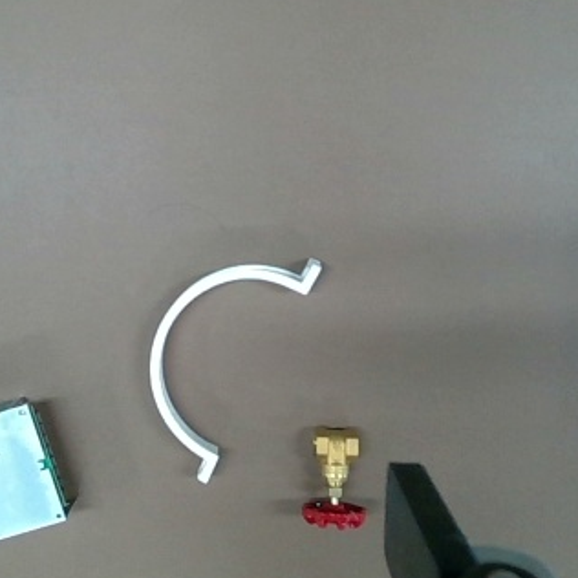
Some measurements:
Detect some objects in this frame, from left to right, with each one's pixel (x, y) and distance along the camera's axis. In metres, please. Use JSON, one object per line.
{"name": "white curved plastic part", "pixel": [300, 284], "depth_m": 0.554}
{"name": "brass valve", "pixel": [335, 449], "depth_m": 0.562}

